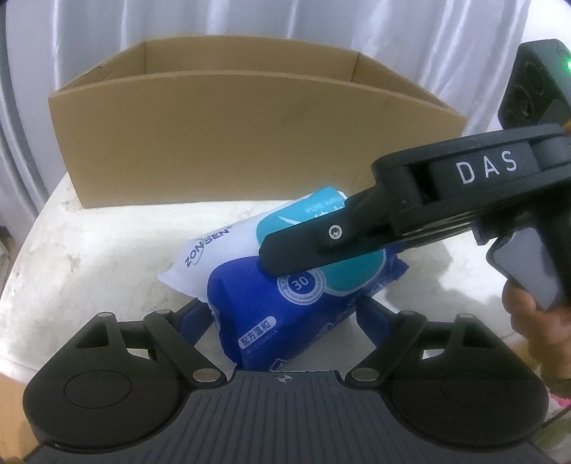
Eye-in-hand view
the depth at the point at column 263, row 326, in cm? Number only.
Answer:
10.5
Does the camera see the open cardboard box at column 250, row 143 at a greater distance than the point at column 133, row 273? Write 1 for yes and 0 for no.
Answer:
1
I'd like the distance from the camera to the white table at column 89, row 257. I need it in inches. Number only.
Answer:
7.2
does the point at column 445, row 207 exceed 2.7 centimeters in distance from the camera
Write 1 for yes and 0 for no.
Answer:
1
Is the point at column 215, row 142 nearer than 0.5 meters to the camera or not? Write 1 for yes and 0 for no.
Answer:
1
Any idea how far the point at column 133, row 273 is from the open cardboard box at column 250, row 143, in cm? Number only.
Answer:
14.2
